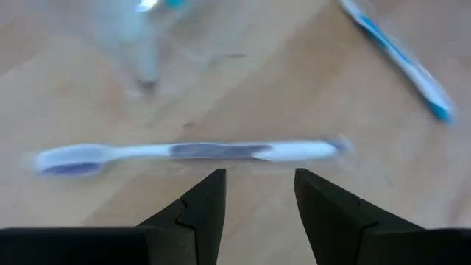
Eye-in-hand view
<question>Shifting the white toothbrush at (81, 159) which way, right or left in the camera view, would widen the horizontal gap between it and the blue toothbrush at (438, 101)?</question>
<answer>left</answer>
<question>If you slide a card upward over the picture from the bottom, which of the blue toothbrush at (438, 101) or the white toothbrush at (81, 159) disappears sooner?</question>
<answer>the white toothbrush</answer>
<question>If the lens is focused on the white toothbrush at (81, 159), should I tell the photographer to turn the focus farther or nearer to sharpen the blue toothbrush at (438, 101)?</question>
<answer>farther</answer>
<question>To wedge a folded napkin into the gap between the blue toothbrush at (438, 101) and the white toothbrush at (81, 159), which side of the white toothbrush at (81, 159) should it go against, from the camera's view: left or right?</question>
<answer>right</answer>
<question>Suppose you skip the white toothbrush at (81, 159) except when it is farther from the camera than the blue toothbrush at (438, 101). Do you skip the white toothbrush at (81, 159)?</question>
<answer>yes</answer>
